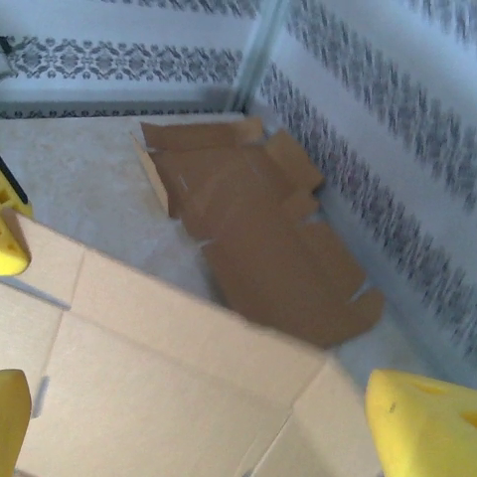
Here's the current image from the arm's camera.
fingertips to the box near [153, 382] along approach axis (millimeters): 115
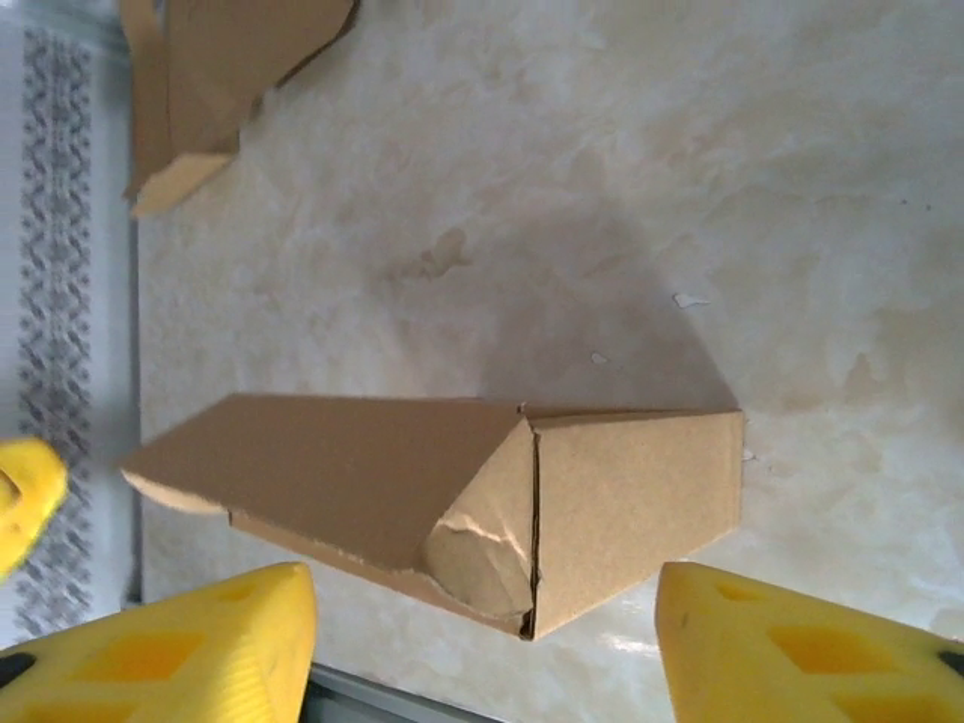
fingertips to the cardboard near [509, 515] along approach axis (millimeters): 37
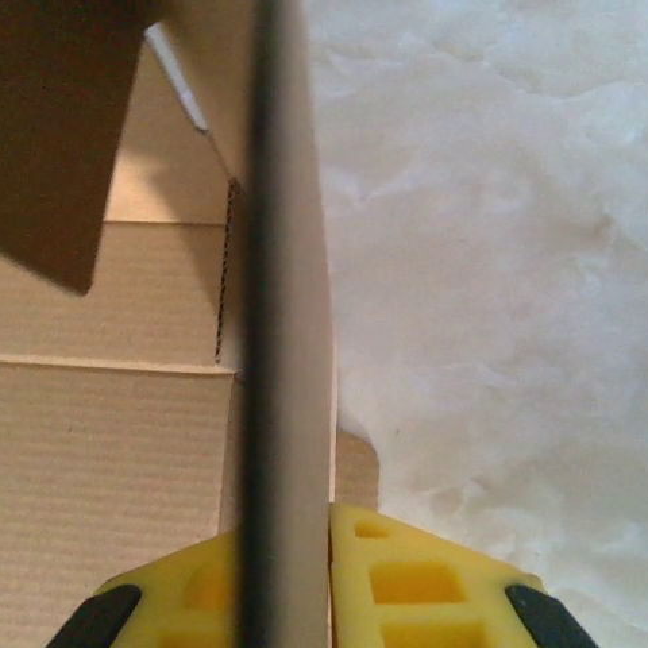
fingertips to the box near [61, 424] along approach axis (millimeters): 71
